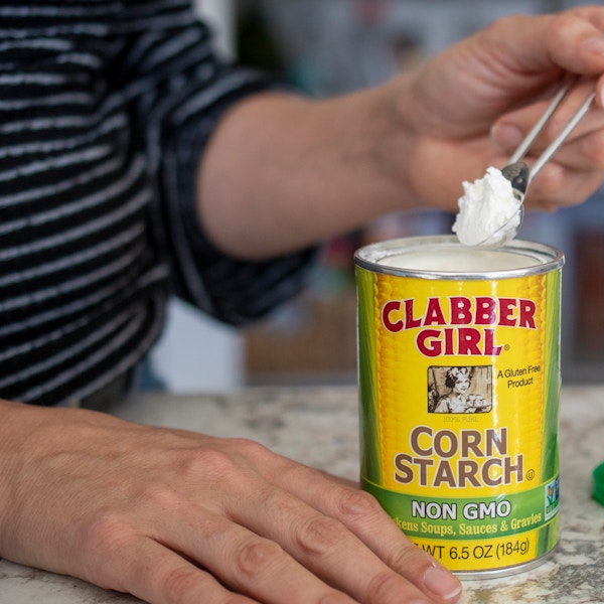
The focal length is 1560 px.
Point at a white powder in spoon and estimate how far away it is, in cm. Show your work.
Pixel: (487, 211)
Endpoints: (475, 245), (500, 172)
Size in the image = √((500 − 475)² + (245 − 172)²) = 77 px
Actual size ≈ 2.6 cm
Depth = focal length × actual size ÷ size in the image = 1560 × 2.6 ÷ 77 = 52.7 cm
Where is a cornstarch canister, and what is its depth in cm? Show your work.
Pixel: (461, 397)
Endpoints: (443, 237), (482, 575)
Size in the image = √((482 − 443)² + (575 − 237)²) = 340 px
Actual size ≈ 11.0 cm
Depth = focal length × actual size ÷ size in the image = 1560 × 11.0 ÷ 340 = 50.5 cm
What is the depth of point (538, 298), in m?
0.50
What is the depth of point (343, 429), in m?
0.65
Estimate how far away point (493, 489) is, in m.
0.50
